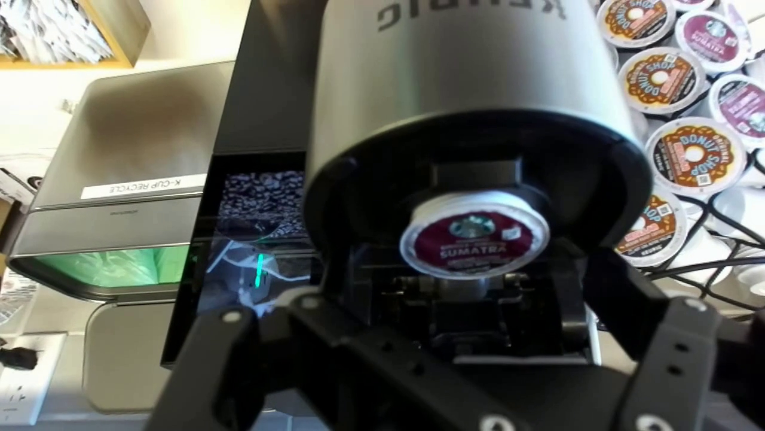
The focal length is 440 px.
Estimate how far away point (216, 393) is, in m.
0.084
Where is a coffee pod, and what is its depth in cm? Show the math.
Position in the image: (694, 150)
Edge pixels: (679, 118), (711, 194)
Size in pixels = sqrt((711 - 679)**2 + (194 - 118)**2) = 82 px
Actual size ~ 5.0 cm
Distance from the camera = focal length * actual size / size in pixels = 440 * 5.0 / 82 = 26.8 cm
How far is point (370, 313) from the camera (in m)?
0.198
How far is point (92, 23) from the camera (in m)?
0.351
